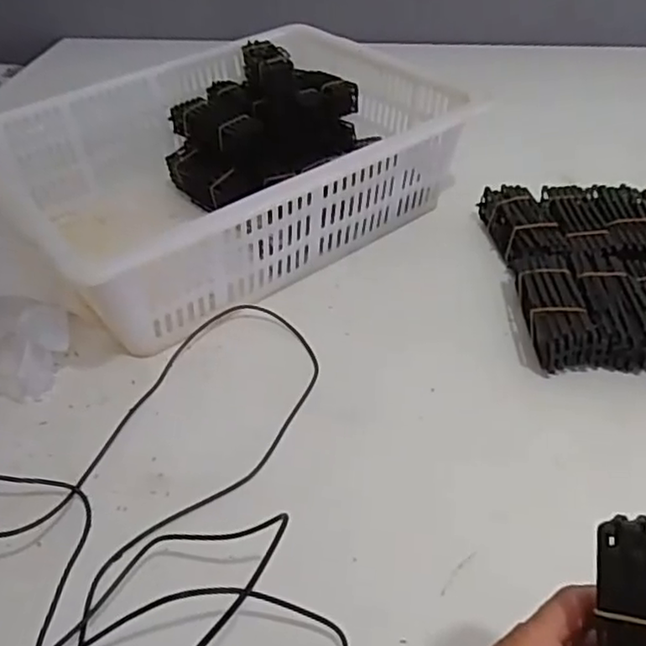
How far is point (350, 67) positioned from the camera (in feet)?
2.812

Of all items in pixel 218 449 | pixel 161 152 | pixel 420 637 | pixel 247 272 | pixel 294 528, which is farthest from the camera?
pixel 161 152

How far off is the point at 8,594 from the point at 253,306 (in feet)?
1.083

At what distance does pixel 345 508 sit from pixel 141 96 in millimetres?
598

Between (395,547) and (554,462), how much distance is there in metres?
0.145

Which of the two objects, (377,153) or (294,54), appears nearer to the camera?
(377,153)

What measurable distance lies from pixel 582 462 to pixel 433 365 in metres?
0.151

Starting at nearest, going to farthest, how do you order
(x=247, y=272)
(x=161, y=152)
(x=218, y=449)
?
1. (x=218, y=449)
2. (x=247, y=272)
3. (x=161, y=152)

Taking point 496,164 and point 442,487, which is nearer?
point 442,487

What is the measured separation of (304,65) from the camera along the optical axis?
88.5 cm

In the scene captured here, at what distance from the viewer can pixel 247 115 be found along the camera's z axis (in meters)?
0.804

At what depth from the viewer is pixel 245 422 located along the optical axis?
56.7cm

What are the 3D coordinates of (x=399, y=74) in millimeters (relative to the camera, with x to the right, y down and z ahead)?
(98, -318, 836)

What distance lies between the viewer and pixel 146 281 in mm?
562

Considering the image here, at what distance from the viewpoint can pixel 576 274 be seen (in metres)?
0.626

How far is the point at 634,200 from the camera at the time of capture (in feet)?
2.370

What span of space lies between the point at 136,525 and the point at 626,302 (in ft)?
1.489

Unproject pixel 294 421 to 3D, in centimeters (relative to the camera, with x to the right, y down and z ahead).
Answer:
(-2.4, 8.4, 56.7)

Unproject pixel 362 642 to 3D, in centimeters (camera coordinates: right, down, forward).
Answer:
(2.5, 20.3, 42.9)

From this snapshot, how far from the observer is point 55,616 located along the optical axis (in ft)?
1.488

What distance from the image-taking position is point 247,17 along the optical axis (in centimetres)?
126.9

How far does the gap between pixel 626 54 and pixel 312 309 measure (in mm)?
874

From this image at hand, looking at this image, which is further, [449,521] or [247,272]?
[247,272]
